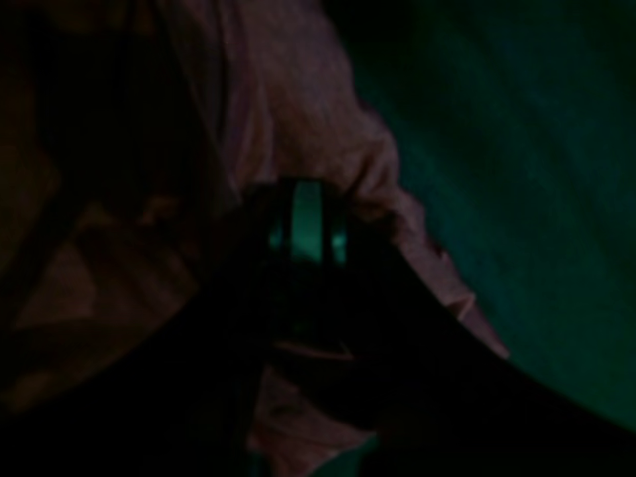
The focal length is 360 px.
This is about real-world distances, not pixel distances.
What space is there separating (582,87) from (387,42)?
3.03 inches

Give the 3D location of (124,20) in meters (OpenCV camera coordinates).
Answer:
(-0.048, -0.054, 0.088)

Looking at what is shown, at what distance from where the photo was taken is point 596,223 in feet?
0.504

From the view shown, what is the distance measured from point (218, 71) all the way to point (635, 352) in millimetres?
227

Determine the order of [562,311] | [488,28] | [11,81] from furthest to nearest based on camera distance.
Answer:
[562,311] > [488,28] > [11,81]

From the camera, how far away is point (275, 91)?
101 millimetres

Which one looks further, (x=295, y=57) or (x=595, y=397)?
(x=595, y=397)

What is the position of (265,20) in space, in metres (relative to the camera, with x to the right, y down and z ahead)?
(-0.014, -0.058, 0.096)

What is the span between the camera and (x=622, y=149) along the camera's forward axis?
0.144 meters

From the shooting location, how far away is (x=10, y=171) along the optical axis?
0.091 m

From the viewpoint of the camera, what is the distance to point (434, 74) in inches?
4.89

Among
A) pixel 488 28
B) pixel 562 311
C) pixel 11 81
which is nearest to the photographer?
pixel 11 81

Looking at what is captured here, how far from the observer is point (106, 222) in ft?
0.334

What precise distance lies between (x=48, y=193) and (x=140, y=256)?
28mm

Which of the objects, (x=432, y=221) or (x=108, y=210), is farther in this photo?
(x=432, y=221)

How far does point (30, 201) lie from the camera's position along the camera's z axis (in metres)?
0.094

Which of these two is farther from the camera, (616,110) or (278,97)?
(616,110)

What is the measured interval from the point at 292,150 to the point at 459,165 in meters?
0.067

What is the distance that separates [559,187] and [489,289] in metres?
0.049

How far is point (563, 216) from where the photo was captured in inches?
5.91

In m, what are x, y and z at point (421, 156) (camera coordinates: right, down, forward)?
(0.037, -0.030, 0.133)

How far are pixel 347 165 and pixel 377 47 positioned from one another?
0.139 feet

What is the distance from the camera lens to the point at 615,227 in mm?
156
